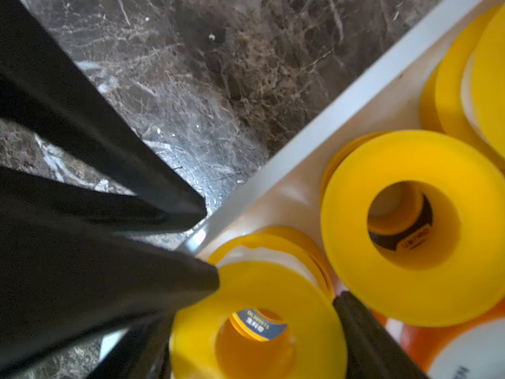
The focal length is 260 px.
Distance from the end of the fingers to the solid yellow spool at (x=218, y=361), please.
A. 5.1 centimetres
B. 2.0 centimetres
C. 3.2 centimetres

B. 2.0 centimetres

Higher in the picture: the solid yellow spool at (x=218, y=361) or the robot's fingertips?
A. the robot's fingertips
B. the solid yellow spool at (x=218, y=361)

A. the robot's fingertips

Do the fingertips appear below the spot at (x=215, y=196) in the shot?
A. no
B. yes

B. yes

